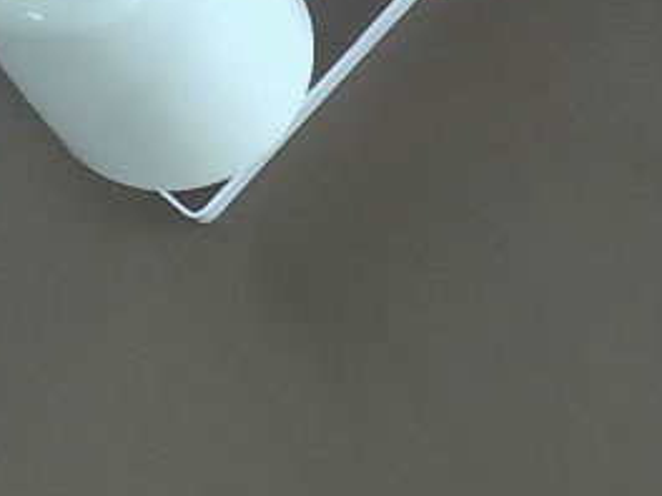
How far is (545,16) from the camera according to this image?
39.7 centimetres

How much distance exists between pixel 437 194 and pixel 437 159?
0.039 ft

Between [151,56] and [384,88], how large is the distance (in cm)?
14.9

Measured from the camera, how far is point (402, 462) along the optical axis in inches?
15.14

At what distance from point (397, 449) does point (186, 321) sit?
8.2cm

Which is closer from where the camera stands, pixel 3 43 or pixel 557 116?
pixel 3 43

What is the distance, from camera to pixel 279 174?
0.400 m

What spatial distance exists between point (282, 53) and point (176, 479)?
16.1 centimetres

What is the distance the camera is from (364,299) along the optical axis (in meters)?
0.392

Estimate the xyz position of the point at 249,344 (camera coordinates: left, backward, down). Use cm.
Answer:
(2.7, -39.5, 3.2)

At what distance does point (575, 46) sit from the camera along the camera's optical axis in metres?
0.395

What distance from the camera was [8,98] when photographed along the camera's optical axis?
41.3cm

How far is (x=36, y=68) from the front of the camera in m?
0.264

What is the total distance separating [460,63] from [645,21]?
65 millimetres

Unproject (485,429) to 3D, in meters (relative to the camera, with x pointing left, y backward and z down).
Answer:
(-0.051, -0.383, 0.060)

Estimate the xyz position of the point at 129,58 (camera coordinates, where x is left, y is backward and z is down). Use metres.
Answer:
(0.043, -0.261, -0.040)

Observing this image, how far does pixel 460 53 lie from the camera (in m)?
0.399

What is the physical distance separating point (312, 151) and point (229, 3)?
0.133 metres

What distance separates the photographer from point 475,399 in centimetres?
38.4
